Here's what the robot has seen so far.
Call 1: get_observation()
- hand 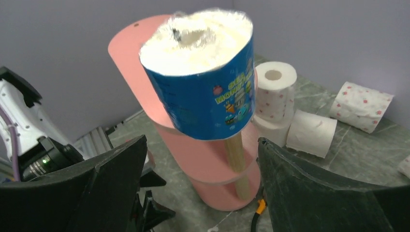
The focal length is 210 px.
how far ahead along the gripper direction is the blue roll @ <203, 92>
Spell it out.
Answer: five centimetres
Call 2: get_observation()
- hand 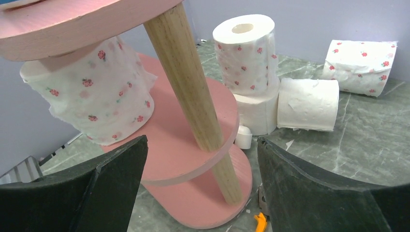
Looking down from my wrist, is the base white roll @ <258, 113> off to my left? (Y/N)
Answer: N
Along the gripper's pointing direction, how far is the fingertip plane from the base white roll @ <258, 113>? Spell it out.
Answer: nineteen centimetres
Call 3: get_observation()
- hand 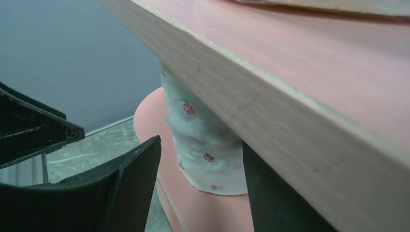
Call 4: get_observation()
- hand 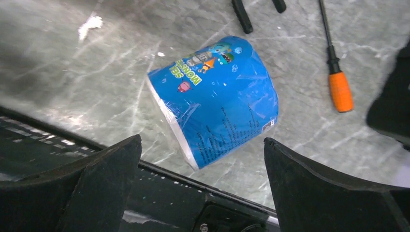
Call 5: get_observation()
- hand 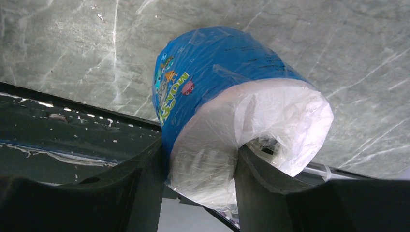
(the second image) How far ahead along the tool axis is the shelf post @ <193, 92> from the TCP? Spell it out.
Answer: four centimetres
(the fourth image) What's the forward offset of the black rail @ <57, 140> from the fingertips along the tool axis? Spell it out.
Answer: five centimetres
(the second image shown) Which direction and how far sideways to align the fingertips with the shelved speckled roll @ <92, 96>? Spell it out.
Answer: twelve centimetres to the left
